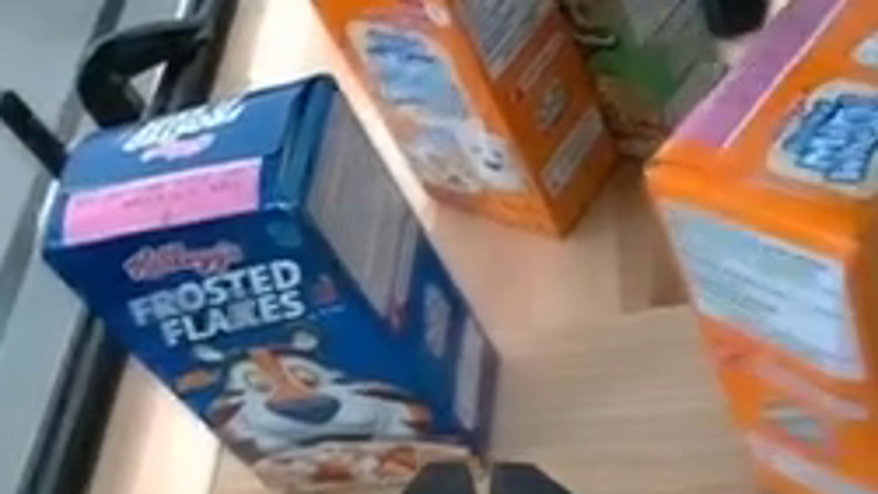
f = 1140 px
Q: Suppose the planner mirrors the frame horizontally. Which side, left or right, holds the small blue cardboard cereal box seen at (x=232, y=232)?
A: Right.
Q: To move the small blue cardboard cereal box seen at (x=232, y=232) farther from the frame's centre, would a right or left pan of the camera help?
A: Right.
